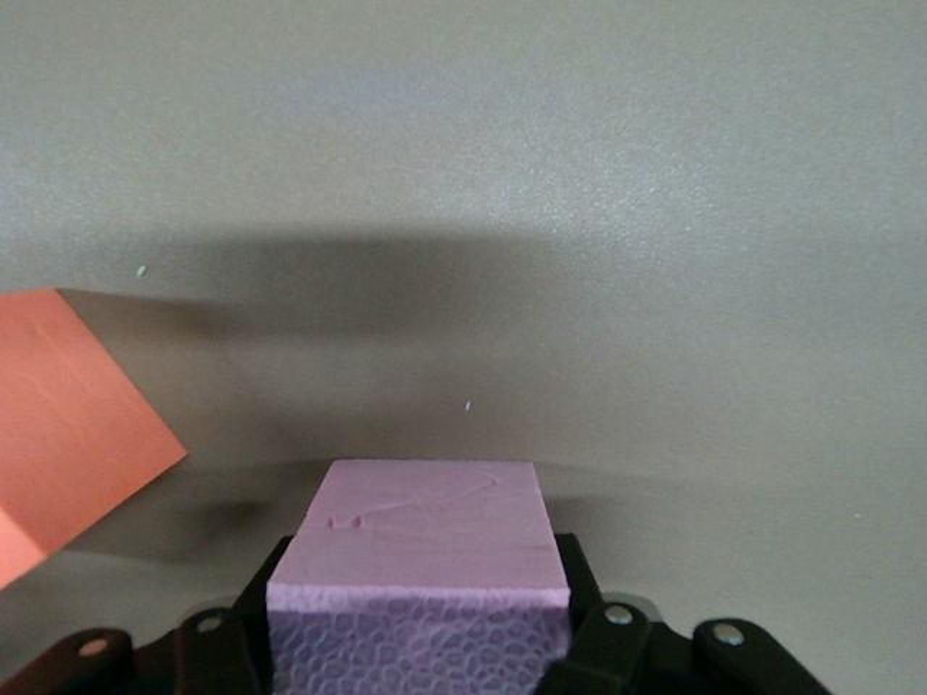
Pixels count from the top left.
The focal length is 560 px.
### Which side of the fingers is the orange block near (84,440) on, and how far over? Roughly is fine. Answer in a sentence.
To line the gripper up with the orange block near (84,440), it needs to move 9cm left.

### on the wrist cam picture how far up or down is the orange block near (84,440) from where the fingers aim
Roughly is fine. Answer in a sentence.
For the arm to point straight at the orange block near (84,440), its up/down shift in the gripper's own frame is 4cm up.

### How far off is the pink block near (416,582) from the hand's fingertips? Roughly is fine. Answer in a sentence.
Measured at the fingertips, my distance to the pink block near (416,582) is 6cm.

